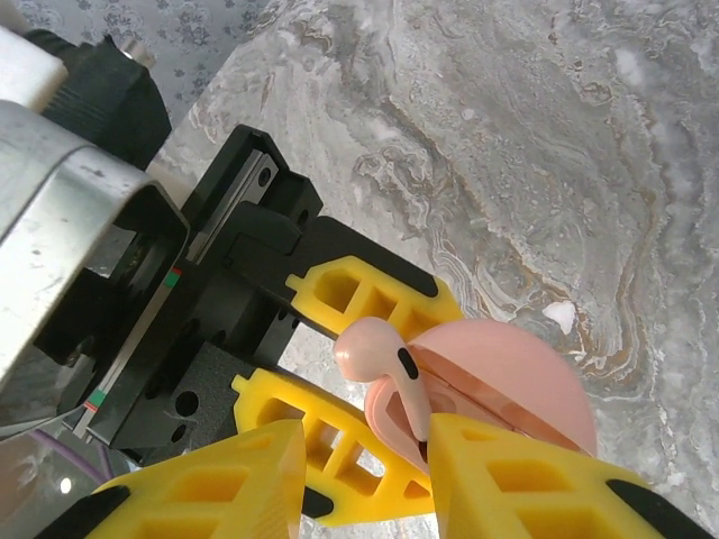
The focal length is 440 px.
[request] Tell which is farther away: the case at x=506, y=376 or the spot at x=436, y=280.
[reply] The spot at x=436, y=280.
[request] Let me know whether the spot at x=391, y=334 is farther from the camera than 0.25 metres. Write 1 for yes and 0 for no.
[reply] 0
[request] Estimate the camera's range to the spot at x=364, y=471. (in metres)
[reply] About 0.112 metres.
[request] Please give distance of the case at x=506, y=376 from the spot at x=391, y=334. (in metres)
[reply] About 0.026 metres.
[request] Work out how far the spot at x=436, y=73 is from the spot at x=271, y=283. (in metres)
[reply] About 0.340 metres.
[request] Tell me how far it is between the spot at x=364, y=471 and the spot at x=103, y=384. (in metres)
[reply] About 0.069 metres.
